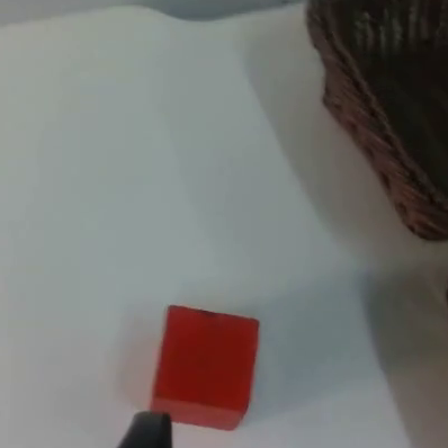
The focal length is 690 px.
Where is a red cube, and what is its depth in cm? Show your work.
Position in the image: (204, 377)
Opposite edges: (196, 423), (215, 312)
Size in the image = sqrt((215 - 196)^2 + (423 - 312)^2) = 113 px
Physical size ≈ 6.1 cm
Depth = focal length * physical size / size in the image = 690 * 6.1 / 113 = 37.2 cm
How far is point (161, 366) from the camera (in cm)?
34.2
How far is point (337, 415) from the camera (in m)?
0.388
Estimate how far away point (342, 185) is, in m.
0.456
